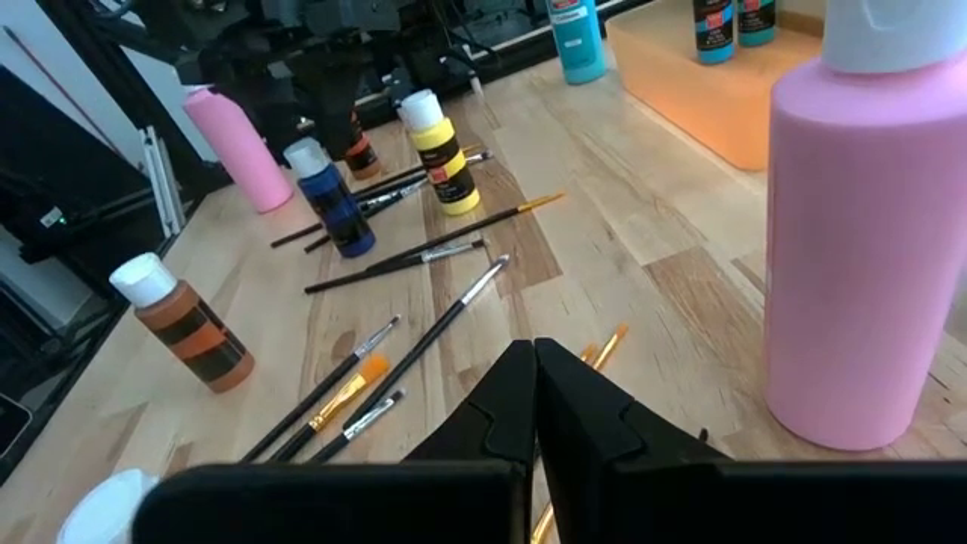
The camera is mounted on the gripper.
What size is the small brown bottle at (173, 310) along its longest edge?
102 mm
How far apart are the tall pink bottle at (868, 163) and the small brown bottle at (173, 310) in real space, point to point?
339 mm
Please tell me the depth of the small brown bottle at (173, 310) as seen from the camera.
294 mm
